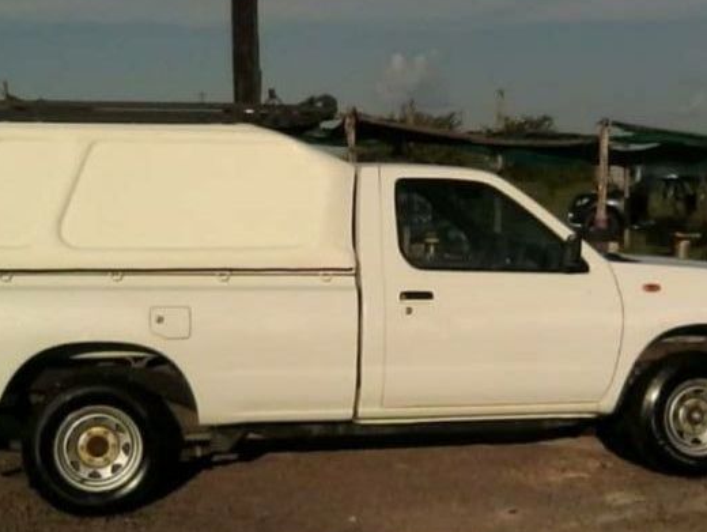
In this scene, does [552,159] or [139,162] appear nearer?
[139,162]

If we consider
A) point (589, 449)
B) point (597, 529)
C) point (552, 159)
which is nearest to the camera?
point (597, 529)

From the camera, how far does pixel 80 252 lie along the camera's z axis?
6595mm

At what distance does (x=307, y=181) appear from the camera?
6868 millimetres

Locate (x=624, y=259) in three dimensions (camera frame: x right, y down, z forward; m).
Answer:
(1.68, -0.04, 7.53)

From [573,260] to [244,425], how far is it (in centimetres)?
212

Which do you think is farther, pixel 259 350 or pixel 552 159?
pixel 552 159

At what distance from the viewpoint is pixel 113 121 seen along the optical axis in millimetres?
7165

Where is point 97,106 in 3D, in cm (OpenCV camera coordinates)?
(-152, -95, 726)

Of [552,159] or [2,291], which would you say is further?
[552,159]

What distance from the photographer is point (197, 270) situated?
6.63 metres

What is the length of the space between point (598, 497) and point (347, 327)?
174 centimetres

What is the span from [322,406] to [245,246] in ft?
3.21

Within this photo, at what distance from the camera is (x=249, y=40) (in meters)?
15.2

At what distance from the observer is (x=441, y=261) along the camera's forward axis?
6.97m

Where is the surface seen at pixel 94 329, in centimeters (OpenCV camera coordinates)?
(-137, 34, 647)

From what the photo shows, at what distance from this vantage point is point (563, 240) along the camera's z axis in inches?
281

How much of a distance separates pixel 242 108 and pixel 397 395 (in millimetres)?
2028

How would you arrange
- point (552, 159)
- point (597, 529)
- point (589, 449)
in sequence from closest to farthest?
point (597, 529), point (589, 449), point (552, 159)

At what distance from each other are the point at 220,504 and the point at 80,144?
7.06ft

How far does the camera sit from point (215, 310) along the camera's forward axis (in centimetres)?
656

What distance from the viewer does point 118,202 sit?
6739 mm

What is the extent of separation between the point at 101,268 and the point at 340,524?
6.13 feet
